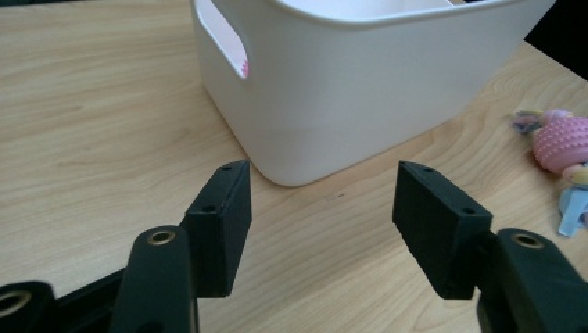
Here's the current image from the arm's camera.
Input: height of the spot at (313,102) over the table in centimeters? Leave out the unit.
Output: 10.1
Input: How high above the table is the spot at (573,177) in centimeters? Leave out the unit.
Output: 2.7
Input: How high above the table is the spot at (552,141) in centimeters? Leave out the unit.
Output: 3.4
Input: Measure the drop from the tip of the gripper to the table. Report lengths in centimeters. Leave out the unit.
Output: 11.6
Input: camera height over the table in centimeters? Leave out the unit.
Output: 21.0
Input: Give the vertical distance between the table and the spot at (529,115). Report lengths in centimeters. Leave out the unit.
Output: 1.9
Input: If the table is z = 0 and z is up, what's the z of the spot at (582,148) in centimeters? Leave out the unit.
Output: 4.6
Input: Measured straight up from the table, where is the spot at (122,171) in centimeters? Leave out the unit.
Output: 0.0
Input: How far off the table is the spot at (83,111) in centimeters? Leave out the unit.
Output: 0.0
